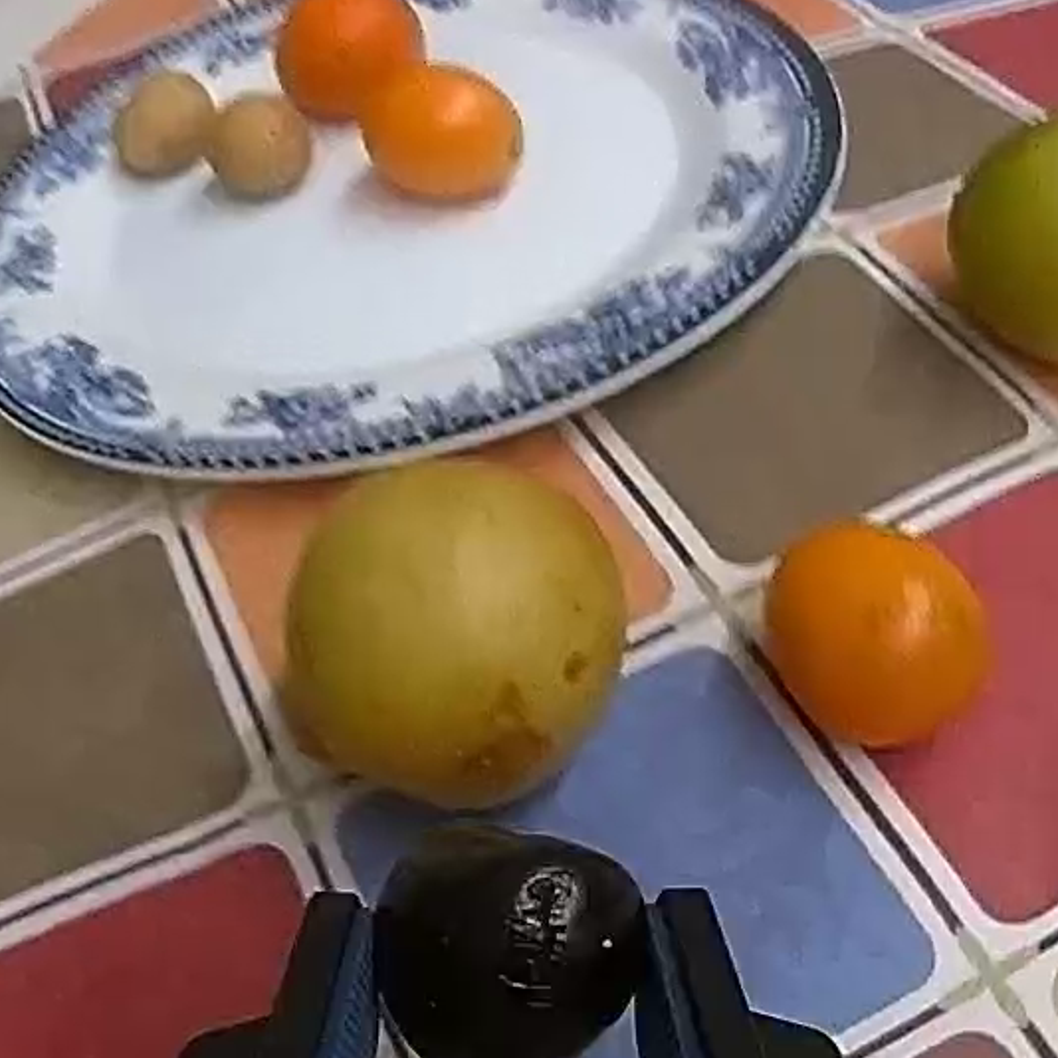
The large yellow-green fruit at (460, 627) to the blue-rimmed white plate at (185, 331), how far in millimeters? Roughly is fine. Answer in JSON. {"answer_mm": 140}
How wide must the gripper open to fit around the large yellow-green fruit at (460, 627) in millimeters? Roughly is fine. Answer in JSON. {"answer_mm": 45}
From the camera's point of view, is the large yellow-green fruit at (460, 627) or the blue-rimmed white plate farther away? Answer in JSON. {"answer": "blue-rimmed white plate"}
